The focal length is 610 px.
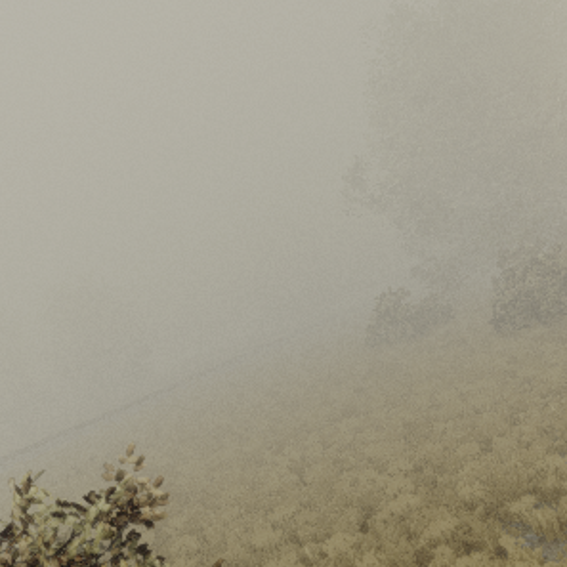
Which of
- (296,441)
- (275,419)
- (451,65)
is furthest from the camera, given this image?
(451,65)

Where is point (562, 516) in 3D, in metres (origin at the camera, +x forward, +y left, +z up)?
(8.80, -4.09, -3.47)

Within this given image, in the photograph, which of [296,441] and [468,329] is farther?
[468,329]

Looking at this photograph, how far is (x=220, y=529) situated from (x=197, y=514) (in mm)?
1792

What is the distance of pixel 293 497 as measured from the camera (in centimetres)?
1330

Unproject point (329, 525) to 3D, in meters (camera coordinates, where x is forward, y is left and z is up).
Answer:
(11.52, -0.91, -4.85)

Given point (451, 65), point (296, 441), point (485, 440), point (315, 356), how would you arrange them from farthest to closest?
point (315, 356) → point (451, 65) → point (296, 441) → point (485, 440)

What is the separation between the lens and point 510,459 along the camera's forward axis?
1235cm

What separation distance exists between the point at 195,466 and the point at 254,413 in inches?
278

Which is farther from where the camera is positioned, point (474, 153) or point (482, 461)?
point (474, 153)

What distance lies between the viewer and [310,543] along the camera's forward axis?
1082 centimetres

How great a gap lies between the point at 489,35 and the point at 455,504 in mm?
31096

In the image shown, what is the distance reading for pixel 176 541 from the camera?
11978 mm

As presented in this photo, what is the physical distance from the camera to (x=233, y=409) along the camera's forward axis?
27790mm

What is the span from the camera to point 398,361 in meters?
26.7

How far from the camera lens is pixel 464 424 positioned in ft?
49.7

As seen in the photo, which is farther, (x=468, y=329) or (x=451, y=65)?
(x=451, y=65)
